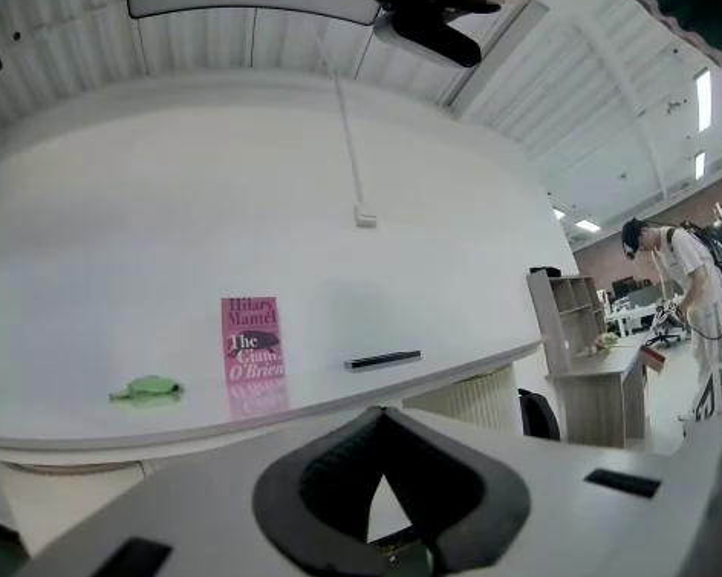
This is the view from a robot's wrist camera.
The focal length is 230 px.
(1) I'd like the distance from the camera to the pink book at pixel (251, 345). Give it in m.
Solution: 0.610 meters
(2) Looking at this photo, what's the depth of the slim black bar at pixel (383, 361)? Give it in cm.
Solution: 61.5 centimeters
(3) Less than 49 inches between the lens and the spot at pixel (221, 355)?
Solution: yes
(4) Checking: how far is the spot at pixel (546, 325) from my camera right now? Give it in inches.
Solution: 41.7 inches
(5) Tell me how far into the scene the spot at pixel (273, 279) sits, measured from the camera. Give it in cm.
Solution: 74.7 centimeters
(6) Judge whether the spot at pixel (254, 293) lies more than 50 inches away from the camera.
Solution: no
